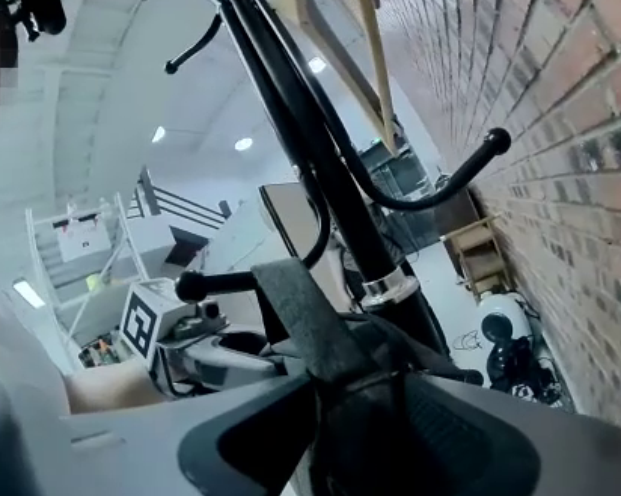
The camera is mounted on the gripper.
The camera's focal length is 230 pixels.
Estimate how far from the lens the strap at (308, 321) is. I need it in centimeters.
around 10.7 cm
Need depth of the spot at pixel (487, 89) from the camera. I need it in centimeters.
around 43.2 cm
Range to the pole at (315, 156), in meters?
around 0.178 m
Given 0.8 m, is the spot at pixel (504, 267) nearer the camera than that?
no
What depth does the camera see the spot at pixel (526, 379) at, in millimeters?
around 608 mm
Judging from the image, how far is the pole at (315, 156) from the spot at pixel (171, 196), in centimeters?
around 526.0 cm
